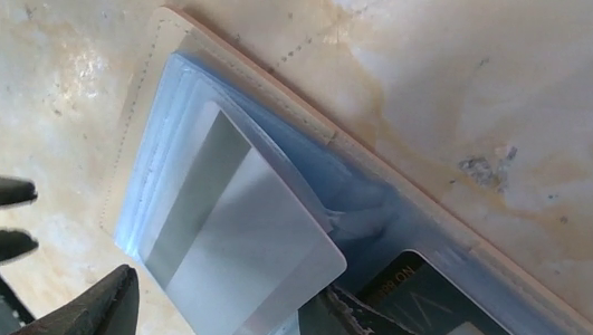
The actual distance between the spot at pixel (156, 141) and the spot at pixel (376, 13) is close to 7.7 cm.
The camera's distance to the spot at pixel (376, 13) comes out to 11.2 cm.
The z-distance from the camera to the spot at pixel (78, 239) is 20.8 cm.
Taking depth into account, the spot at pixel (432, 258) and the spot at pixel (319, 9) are 6.6 cm apart.
